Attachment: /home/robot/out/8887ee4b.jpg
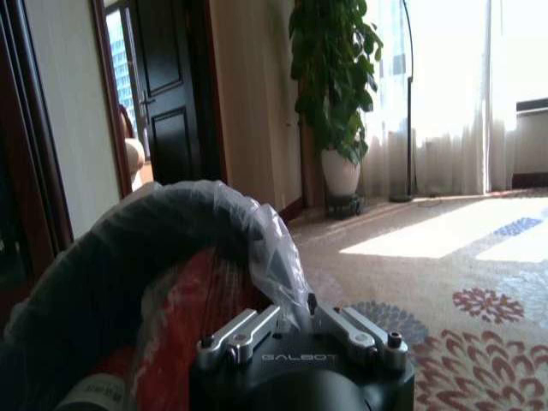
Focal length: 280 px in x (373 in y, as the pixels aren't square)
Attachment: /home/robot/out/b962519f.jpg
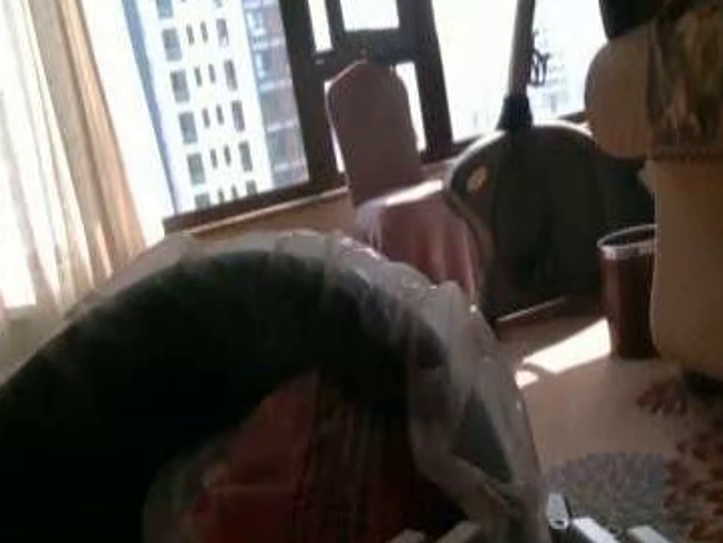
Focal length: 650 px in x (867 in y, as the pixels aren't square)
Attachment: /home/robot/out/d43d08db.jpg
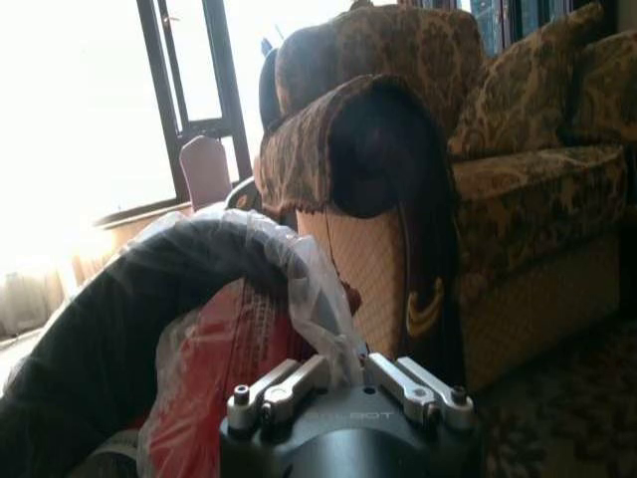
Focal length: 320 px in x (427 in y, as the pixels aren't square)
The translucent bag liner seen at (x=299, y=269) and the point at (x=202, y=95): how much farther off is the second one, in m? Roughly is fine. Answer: around 2.8 meters
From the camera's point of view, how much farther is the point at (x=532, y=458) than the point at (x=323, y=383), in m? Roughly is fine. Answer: around 0.5 meters
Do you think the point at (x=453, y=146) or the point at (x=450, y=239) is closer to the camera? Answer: the point at (x=450, y=239)
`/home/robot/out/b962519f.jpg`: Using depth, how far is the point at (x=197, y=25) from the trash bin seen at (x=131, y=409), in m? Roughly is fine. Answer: around 3.2 meters
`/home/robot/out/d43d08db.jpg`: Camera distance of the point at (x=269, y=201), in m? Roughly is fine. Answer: around 1.0 meters
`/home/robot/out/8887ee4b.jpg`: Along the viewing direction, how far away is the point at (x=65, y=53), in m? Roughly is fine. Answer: around 1.1 meters
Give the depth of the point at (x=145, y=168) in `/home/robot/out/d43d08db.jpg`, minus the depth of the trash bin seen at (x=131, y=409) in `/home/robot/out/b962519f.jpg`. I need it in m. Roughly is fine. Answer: 2.7 meters
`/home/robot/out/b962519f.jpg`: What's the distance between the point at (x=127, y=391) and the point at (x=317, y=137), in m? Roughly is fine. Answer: around 3.1 meters
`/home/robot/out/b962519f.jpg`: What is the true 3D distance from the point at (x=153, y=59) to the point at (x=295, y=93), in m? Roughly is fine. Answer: around 0.6 meters
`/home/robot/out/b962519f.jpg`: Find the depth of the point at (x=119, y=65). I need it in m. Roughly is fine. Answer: around 3.0 meters
